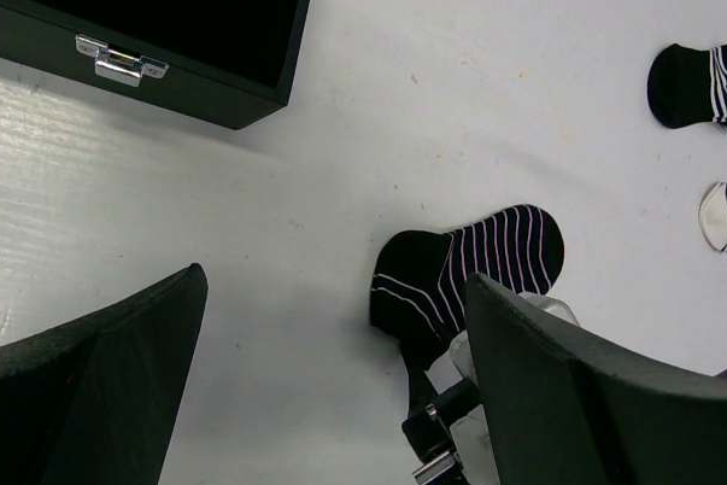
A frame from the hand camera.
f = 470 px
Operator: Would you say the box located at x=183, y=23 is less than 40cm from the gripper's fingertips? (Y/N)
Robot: Y
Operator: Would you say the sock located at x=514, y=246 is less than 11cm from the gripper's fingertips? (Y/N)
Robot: N
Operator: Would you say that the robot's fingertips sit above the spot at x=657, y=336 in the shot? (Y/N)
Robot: Y
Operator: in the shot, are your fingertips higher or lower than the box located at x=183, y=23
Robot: lower
